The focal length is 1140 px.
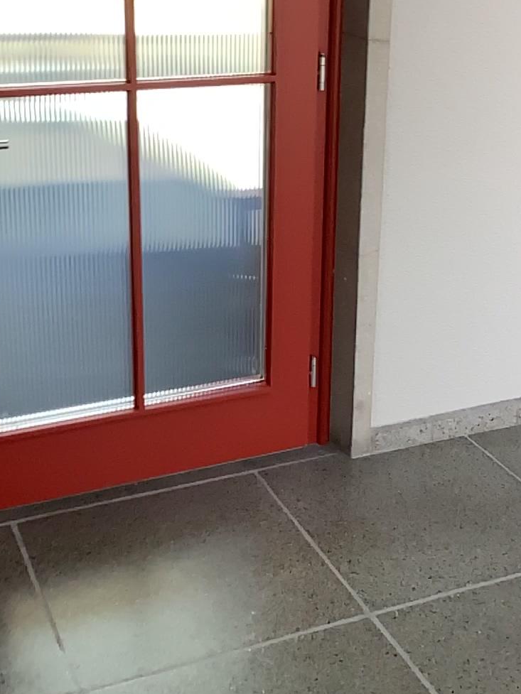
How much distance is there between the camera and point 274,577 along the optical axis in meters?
2.79

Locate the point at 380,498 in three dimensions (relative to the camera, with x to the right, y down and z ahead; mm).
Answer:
(326, 405, 3136)

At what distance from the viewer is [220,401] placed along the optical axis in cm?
320

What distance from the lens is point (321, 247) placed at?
312 centimetres

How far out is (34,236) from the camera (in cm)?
280

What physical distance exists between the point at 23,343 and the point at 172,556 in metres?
0.65

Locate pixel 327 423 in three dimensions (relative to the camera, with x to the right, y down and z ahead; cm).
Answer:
(19, 22, 333)

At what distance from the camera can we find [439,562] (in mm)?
2856

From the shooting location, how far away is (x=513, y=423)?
11.5 ft

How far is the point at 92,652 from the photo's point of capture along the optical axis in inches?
99.5

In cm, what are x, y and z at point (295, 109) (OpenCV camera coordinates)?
(9, -63, 294)

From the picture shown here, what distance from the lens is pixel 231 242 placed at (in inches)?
119

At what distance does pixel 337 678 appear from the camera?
2457 mm
